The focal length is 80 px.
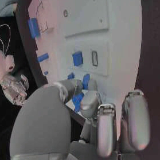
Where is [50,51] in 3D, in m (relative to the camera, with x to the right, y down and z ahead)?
(-0.098, -0.078, 0.248)

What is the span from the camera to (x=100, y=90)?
178 mm

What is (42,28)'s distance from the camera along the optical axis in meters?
0.20

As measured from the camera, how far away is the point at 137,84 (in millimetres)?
114

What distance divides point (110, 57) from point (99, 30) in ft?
0.14

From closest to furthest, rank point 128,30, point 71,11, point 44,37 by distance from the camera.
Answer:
1. point 128,30
2. point 71,11
3. point 44,37

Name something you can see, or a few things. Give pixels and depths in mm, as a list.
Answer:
- block (77, 58): 158 mm

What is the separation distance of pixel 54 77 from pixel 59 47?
11.4cm

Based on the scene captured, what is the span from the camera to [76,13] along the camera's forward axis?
13.2cm

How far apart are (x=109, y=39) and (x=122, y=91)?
0.262ft

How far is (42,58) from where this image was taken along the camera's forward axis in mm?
237

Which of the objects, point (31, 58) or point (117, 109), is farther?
point (31, 58)

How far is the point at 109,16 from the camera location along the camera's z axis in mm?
106

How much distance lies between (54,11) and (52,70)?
16.8 centimetres

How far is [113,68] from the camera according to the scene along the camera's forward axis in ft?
0.44

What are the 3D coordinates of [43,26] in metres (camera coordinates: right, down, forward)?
(-0.099, -0.125, 0.194)

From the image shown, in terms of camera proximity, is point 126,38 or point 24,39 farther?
point 24,39

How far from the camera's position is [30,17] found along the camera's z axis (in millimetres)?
253
